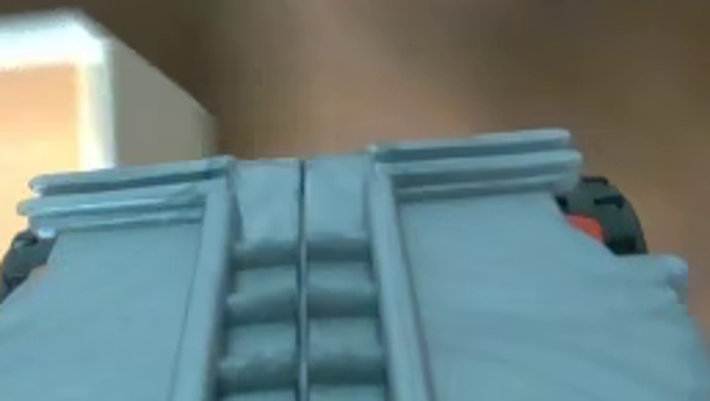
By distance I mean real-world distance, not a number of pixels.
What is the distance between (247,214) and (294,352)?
19 mm

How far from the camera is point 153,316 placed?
7.7 cm

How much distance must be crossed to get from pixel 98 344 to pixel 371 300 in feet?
0.077

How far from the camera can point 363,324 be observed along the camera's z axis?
0.256ft

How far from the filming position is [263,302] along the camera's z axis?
7.9 cm

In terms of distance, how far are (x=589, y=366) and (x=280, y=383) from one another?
24 millimetres

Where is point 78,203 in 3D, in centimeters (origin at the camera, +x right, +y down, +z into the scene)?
(-2.8, 0.0, 9.1)

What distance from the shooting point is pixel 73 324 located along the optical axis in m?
0.077

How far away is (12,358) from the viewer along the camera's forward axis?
74mm

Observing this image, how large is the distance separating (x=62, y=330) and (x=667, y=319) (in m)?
0.051

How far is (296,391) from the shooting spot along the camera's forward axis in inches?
2.84

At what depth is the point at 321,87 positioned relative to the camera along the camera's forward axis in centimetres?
31.2

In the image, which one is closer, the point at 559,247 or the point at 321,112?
the point at 559,247

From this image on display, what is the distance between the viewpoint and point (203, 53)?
0.317 m

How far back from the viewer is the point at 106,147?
21.1cm

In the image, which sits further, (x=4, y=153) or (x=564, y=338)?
(x=4, y=153)

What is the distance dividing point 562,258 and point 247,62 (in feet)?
0.809

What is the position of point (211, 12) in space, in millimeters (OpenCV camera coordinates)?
(-52, -67, 319)

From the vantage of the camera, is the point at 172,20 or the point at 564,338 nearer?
the point at 564,338

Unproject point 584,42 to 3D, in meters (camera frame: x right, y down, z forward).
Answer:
(0.077, -0.053, 0.304)
